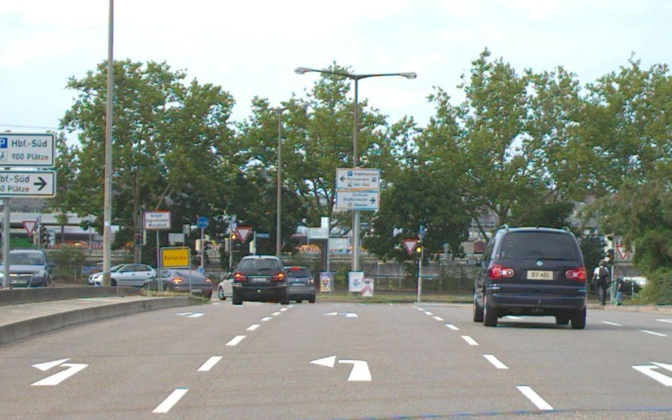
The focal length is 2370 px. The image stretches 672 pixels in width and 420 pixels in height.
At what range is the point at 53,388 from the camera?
2317 centimetres

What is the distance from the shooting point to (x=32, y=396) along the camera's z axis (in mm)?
22387

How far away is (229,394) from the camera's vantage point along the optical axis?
22.1 meters

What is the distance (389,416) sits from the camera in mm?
19602

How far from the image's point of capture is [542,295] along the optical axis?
129 ft

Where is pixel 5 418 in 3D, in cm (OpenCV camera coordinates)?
(-271, 170, 1944)

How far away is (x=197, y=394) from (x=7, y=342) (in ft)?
31.8

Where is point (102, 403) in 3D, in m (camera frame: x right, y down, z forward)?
(-2.07, 1.71, 21.12)

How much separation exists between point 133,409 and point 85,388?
9.93 feet

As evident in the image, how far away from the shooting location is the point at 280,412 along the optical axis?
20.1 m

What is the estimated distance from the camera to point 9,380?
80.4ft

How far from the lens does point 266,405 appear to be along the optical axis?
68.6 feet

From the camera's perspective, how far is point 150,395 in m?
22.0

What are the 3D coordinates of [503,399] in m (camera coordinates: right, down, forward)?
(1.51, 1.70, 21.40)
